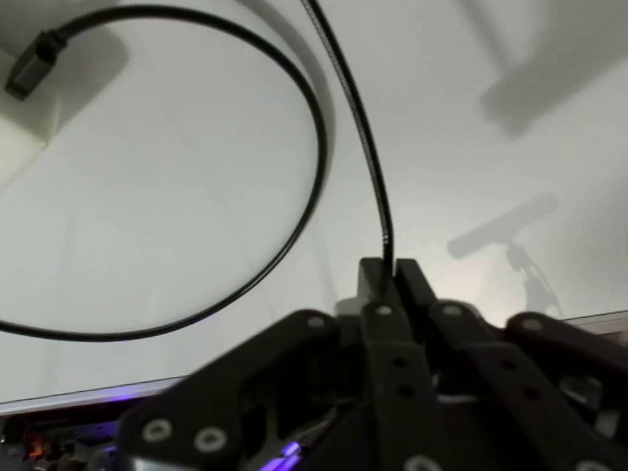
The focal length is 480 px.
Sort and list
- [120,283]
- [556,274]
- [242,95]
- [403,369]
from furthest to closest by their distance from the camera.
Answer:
[556,274]
[120,283]
[242,95]
[403,369]

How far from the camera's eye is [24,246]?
213 millimetres

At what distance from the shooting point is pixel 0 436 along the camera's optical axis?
395 mm

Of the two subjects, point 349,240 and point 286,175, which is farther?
point 349,240

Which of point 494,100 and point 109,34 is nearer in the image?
point 109,34

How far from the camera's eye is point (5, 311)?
0.806ft

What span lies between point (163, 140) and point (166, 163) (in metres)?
0.01

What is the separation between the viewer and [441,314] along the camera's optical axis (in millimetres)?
128

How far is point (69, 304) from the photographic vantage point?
9.88 inches

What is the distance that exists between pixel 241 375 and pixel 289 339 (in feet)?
0.06

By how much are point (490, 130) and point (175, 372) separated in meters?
0.25

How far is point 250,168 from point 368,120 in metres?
0.05

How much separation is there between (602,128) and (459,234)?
85 millimetres

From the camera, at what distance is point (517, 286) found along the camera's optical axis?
32.9 centimetres

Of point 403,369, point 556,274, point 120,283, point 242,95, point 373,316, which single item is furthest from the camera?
point 556,274

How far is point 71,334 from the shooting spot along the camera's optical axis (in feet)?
0.89

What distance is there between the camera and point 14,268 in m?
0.22

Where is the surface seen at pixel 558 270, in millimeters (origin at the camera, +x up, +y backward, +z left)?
(-23, -323, -163)

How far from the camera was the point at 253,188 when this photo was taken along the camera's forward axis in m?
0.21

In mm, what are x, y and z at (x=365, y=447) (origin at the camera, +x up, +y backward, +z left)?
(-37, -84, -9)

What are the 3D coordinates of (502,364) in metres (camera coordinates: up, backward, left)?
(-0.026, -0.098, -0.038)

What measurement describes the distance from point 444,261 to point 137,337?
19.0cm
